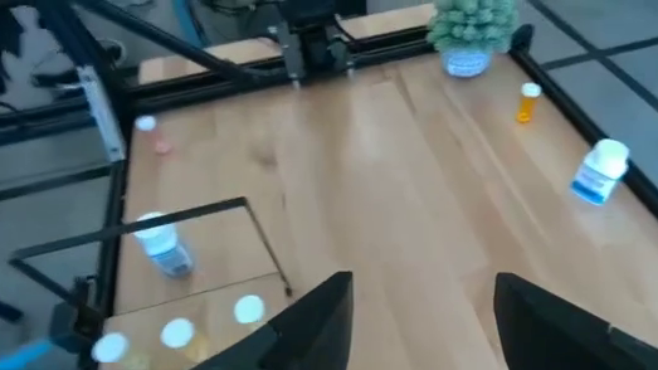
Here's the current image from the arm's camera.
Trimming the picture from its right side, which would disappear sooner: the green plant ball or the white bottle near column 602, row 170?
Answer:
the white bottle
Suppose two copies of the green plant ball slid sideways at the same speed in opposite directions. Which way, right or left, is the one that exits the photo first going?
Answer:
right
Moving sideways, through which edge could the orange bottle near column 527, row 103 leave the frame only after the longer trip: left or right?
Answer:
left
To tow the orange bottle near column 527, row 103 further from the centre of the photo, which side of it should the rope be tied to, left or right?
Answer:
right
